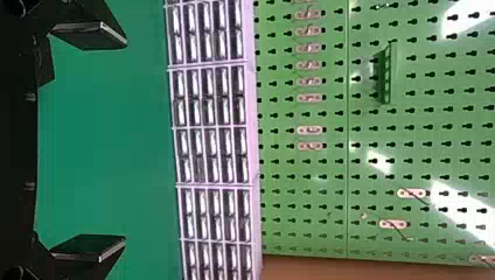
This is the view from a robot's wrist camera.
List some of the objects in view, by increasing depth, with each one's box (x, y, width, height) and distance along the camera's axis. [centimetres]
green metal bracket: [372, 41, 27, 64], 69.0 cm
green metal pegboard: [256, 0, 239, 265], 75.4 cm

